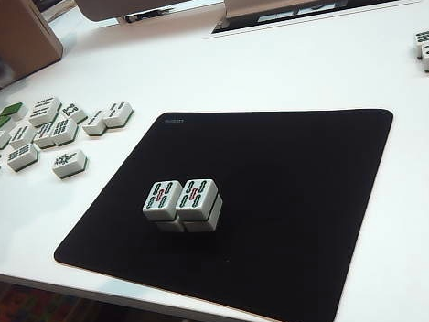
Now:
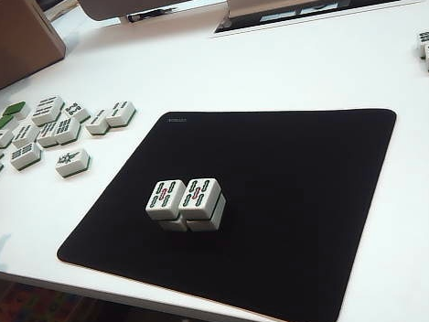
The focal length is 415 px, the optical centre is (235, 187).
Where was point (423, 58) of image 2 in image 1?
[419, 58]
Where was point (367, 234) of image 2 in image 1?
[364, 234]
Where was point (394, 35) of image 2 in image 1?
[392, 35]
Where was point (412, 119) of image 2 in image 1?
[410, 119]
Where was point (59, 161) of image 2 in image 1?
[56, 162]
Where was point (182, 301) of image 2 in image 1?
[175, 301]
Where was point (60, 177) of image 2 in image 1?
[57, 177]
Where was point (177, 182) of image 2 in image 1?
[174, 183]
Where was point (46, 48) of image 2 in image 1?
[43, 49]
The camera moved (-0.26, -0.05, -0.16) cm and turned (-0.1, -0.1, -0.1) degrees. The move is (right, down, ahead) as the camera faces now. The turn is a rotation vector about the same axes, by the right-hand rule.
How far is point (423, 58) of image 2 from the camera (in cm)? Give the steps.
In image 1: (419, 58)
Lens distortion: small
With the camera's turn undone = (419, 58) rotated by (0.1, 0.1, 0.1) degrees = (420, 57)
Shift in x = 420 − 423 = -3 px, too small to triangulate
Estimated depth ≈ 55.3 cm
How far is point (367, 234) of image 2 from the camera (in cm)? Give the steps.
In image 1: (364, 234)
Lens distortion: small
With the camera's turn undone = (364, 234) rotated by (0.1, 0.1, 0.1) degrees = (365, 234)
Shift in x = 365 − 367 = -2 px, too small to triangulate
Estimated depth ≈ 39.8 cm
